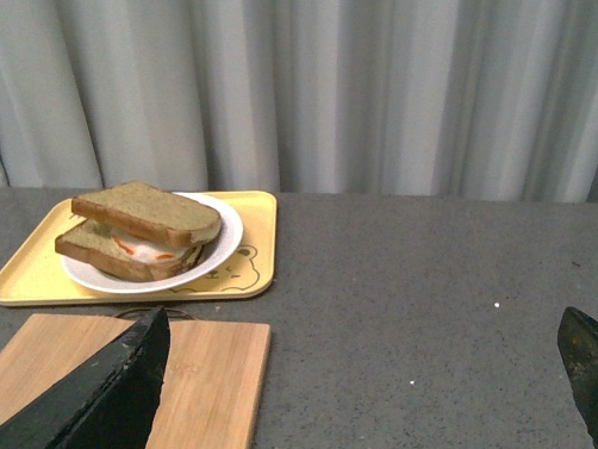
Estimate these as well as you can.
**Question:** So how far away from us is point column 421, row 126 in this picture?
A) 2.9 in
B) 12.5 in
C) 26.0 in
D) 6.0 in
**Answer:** C

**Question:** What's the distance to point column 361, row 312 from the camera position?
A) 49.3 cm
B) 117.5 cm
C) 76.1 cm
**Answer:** A

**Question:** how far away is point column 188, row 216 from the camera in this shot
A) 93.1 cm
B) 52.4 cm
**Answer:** B

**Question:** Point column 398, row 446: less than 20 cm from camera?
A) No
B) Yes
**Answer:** A

